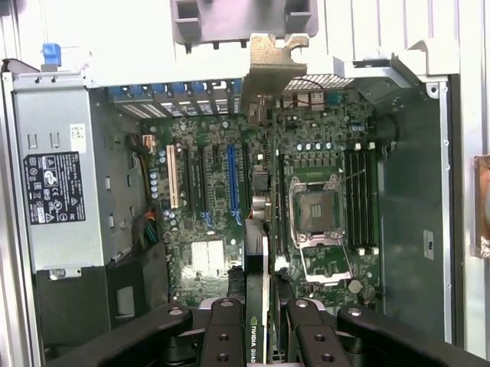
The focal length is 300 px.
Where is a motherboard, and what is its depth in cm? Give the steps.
Pixel: (214, 252)
Edge pixels: (153, 206), (376, 196)
Size in pixels = √((376 - 153)² + (206 - 196)²) = 223 px
Physical size ≈ 31.5 cm
Depth = focal length · physical size / size in pixels = 300 · 31.5 / 223 = 42.4 cm
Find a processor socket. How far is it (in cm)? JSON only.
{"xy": [318, 210], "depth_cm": 42.8}
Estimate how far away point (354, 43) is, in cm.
43.9
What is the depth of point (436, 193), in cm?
29.3
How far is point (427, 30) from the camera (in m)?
0.441
